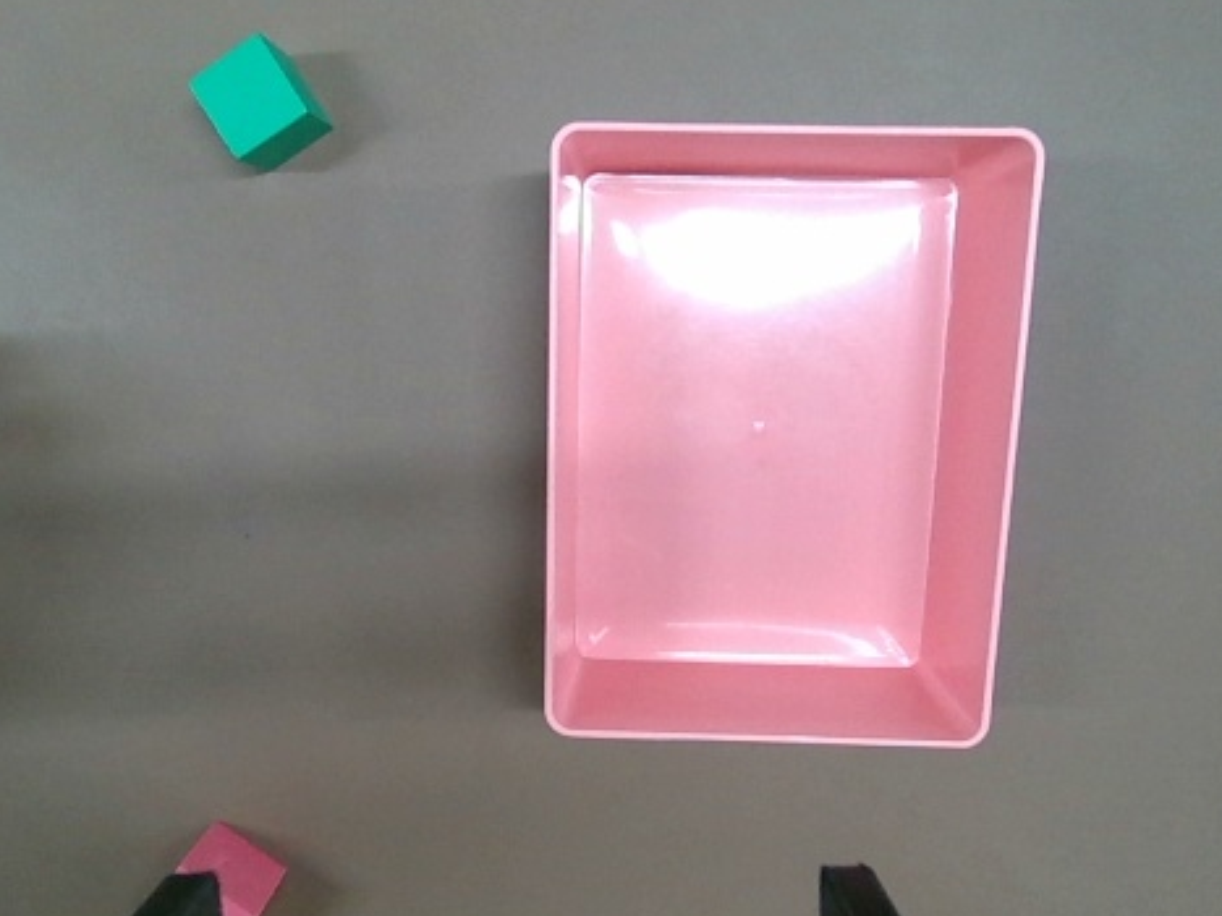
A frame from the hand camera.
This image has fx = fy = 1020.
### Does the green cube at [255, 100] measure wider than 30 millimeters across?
yes

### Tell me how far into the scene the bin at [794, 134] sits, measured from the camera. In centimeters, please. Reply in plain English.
The depth of the bin at [794, 134] is 49.8 centimeters.

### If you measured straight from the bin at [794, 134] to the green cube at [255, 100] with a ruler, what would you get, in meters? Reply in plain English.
A straight line from the bin at [794, 134] to the green cube at [255, 100] would be 0.291 meters long.

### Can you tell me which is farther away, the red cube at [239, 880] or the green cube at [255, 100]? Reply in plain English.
Of the two, the red cube at [239, 880] and the green cube at [255, 100], the farther is the red cube.

